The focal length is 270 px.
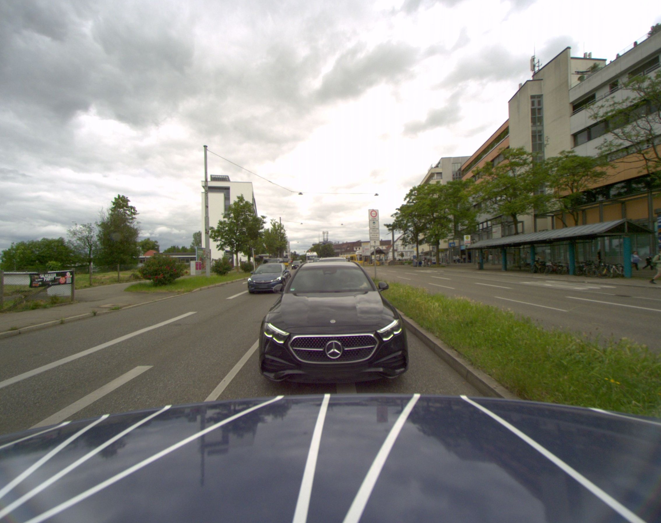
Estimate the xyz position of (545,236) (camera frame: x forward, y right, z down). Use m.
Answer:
(21.24, 17.05, -2.00)

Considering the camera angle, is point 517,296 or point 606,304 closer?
point 606,304

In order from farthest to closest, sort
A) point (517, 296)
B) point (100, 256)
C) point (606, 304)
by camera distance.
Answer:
point (100, 256)
point (517, 296)
point (606, 304)

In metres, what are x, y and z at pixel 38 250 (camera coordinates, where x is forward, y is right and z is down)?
(37.18, -41.37, -1.59)

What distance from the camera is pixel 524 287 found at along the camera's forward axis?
15.5 m

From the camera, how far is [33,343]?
5893 millimetres

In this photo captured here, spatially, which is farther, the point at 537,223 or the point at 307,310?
the point at 537,223

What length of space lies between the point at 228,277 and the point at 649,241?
34131 mm

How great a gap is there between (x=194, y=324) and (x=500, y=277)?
22.9 m

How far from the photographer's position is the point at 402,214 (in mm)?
45815

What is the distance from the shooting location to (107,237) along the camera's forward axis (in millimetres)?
45180

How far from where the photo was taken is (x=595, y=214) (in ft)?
89.2

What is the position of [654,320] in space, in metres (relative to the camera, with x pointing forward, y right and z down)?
(7.35, 8.86, 1.61)

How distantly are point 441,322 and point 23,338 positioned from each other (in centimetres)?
954

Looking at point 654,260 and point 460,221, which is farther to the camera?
point 460,221

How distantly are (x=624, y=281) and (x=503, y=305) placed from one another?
13.4 metres

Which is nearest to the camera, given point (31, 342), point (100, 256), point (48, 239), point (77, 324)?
point (31, 342)

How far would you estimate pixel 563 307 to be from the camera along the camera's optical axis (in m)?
9.14

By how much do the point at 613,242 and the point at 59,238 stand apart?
70469mm

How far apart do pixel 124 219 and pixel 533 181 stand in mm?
68013

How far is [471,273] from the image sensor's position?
88.2 feet

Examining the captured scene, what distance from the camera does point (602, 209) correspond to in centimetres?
2648

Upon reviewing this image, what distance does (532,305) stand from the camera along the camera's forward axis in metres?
9.52
